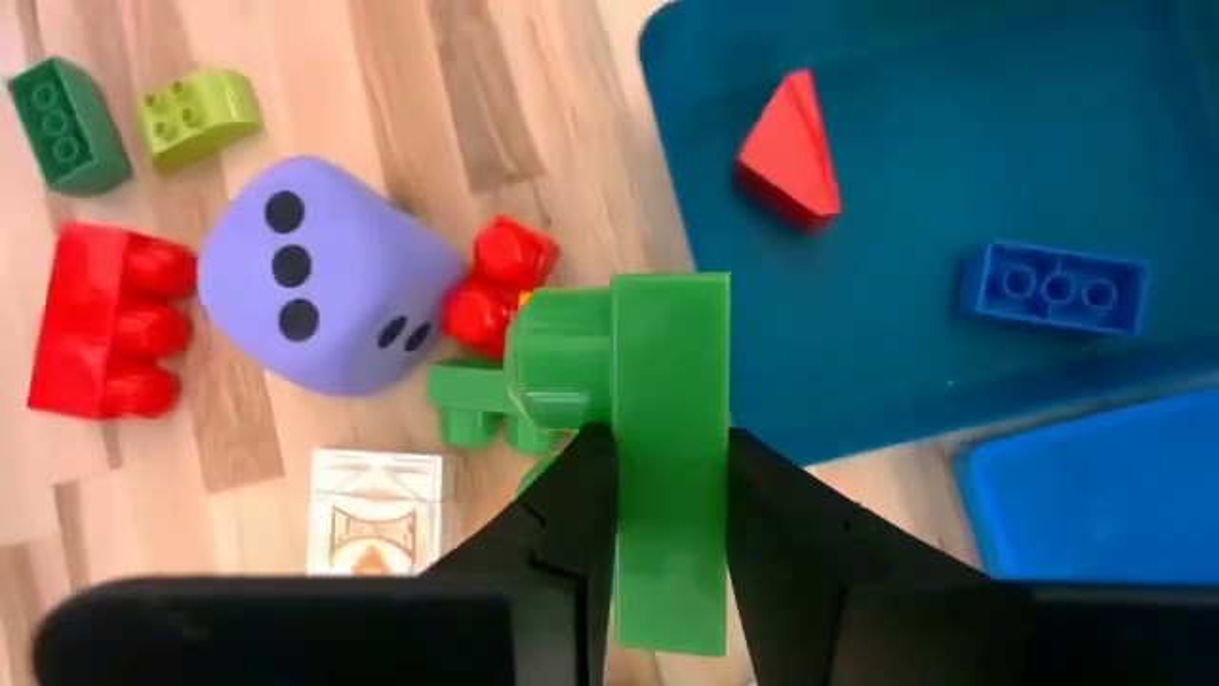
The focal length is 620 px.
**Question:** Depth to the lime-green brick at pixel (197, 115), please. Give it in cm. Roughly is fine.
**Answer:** About 31 cm from the camera.

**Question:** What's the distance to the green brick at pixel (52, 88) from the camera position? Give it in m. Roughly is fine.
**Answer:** Estimated at 0.32 m.

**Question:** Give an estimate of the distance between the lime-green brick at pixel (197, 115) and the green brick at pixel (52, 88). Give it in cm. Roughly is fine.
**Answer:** approx 8 cm

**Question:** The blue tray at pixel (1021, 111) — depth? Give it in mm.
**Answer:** Looks like 287 mm.

